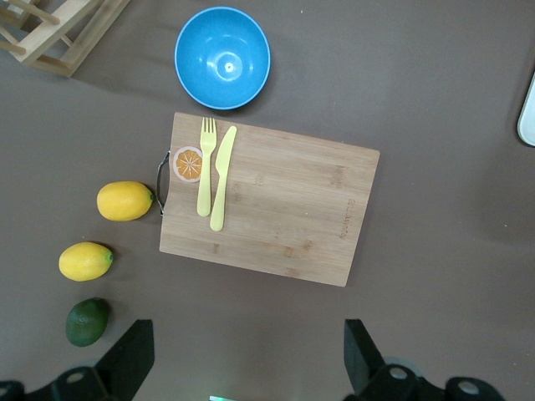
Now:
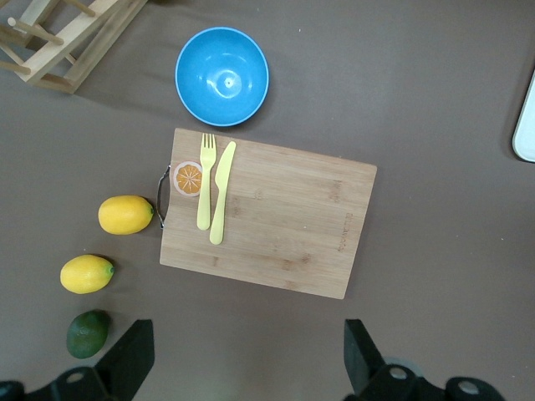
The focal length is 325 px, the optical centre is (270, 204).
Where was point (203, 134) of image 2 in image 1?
[203, 119]
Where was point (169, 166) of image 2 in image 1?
[168, 152]
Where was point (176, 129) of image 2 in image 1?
[176, 114]
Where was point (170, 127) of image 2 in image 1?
[169, 111]
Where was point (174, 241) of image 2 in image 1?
[174, 228]
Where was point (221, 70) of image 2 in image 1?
[221, 52]
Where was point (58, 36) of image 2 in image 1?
[54, 15]
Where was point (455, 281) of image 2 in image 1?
[457, 268]
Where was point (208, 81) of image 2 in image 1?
[208, 63]
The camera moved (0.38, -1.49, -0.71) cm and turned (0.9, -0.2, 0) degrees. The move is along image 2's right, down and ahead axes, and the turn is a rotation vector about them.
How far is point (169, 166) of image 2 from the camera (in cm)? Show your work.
Same point in image 1: (168, 152)
Lens distortion: small
Corrected for the turn = (168, 152) rotated by (-0.9, 0.2, 0) degrees = (169, 157)
Disparity in y = 157 − 166 = -9 px, too small to triangulate
Depth by eye ≈ 53.2 cm
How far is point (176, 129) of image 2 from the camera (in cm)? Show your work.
Same point in image 1: (176, 114)
Lens distortion: small
Corrected for the turn = (176, 114) rotated by (-0.9, 0.2, 0) degrees = (178, 120)
Disparity in y = 120 − 129 = -9 px, too small to triangulate
Depth by eye ≈ 51.5 cm
